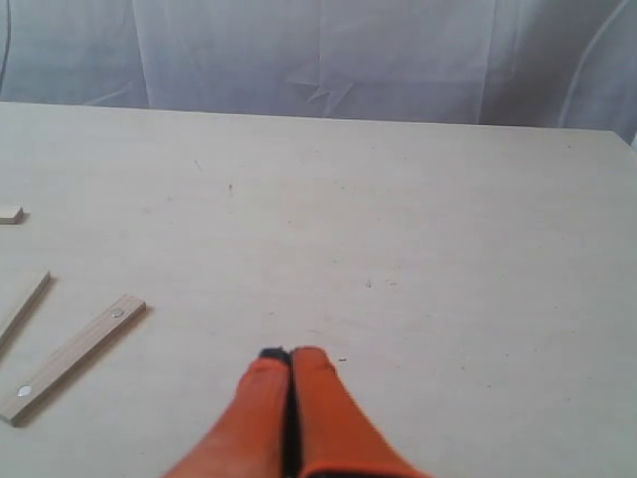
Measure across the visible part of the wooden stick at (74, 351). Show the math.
Real size: about 11.2 cm
Opposite edges: (1, 418), (135, 297)
Apparent size = sqrt((135 - 1)^2 + (418 - 297)^2) = 181 px
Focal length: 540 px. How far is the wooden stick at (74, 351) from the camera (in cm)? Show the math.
Depth = focal length * real size / apparent size = 540 * 11.2 / 181 = 33.4 cm
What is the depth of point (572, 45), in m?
0.682
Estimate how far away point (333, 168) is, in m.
0.558
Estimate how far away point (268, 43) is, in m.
0.721
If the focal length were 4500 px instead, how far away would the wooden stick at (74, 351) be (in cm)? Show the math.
Depth = focal length * real size / apparent size = 4500 * 11.2 / 181 = 278.5 cm
